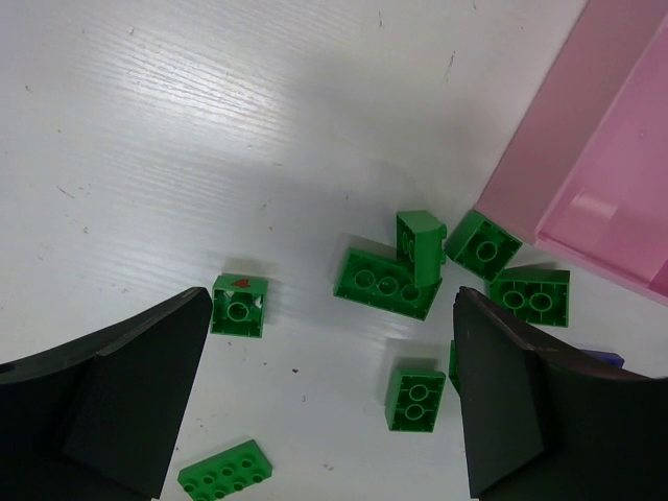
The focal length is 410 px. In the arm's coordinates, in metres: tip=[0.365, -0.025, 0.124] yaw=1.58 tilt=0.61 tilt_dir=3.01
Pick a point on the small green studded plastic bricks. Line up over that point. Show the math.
Small green studded plastic bricks: at (388, 284)
Spot straight below the gripper: (308, 231)
Error right in the picture ≈ 0.051 m
Error up in the picture ≈ -0.034 m
Picture right, in the arm's axes = (cos(yaw), sin(yaw)) = (cos(1.58), sin(1.58)) = (-0.009, 1.000)
Picture up, in the arm's axes = (-sin(yaw), cos(yaw)) = (-1.000, -0.009)
Move = error right × picture right + error up × picture up = 0.051 × (-0.009, 1.000) + (-0.034) × (-1.000, -0.009) = (0.034, 0.051) m
New position = tip + move = (0.365, -0.025) + (0.034, 0.051) = (0.399, 0.026) m
Length of the move = √(0.034² + 0.051²) = 0.061 m
Lined up before the move (within 0.02 m)? 0.061 ≥ 0.02, so no
